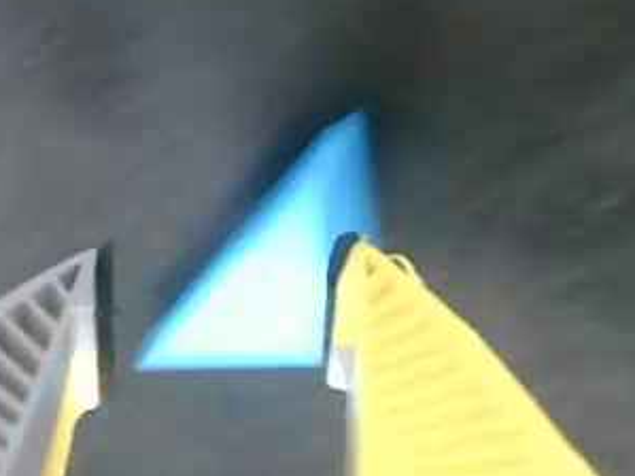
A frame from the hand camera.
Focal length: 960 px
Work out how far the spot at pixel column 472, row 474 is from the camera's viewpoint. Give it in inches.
3.7
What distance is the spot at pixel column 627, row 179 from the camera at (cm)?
13.2
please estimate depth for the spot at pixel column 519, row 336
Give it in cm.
14.5
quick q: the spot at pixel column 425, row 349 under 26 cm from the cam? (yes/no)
yes
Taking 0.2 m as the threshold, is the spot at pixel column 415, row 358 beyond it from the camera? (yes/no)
no
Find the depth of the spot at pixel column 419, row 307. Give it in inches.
4.6
